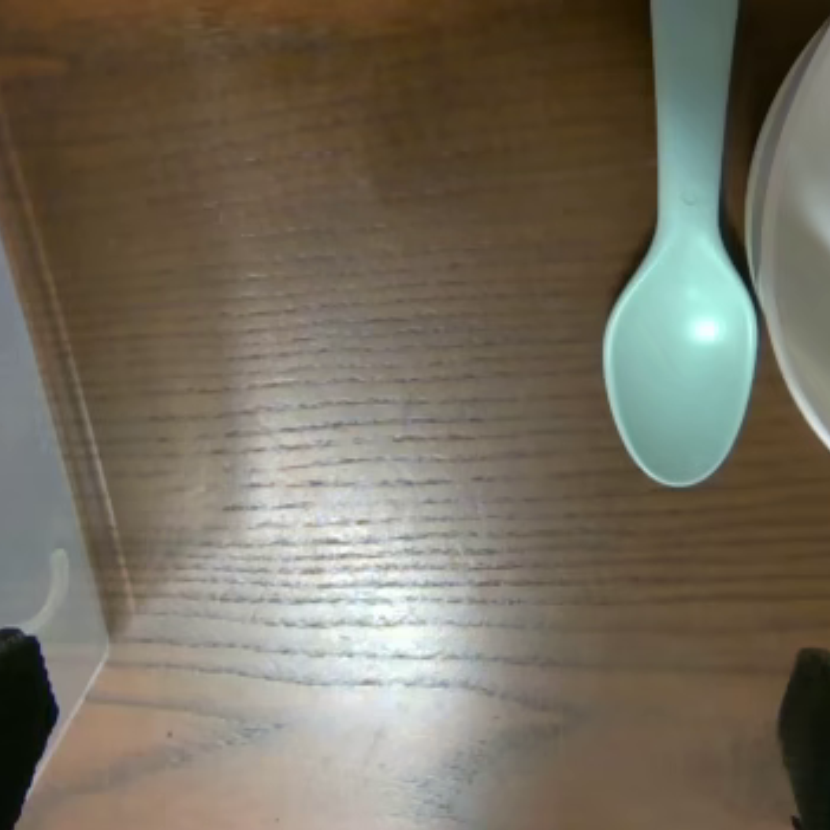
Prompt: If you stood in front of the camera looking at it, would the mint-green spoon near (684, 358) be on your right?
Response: no

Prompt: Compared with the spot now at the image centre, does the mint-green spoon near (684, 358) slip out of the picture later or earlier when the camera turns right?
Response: later

